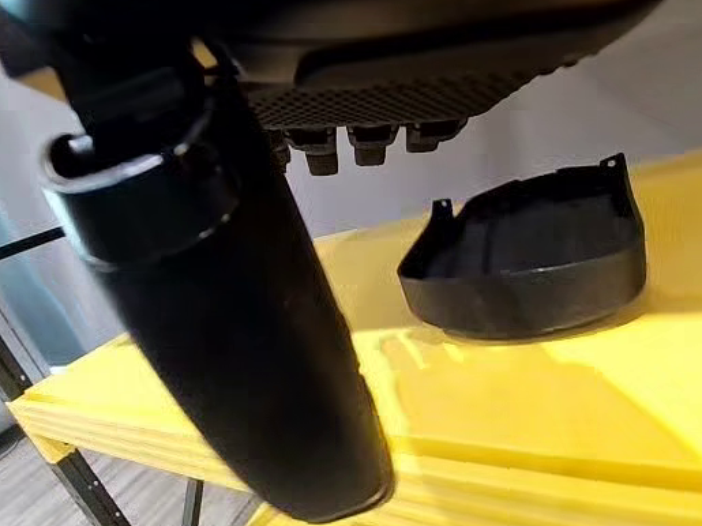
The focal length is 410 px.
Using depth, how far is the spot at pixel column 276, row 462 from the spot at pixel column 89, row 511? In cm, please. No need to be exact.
70
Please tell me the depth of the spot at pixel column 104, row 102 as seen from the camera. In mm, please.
53
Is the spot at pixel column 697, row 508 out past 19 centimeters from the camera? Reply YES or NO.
NO
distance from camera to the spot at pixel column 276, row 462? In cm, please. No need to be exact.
8
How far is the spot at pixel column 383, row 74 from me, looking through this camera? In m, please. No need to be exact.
0.06
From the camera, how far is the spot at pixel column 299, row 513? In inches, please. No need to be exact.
3
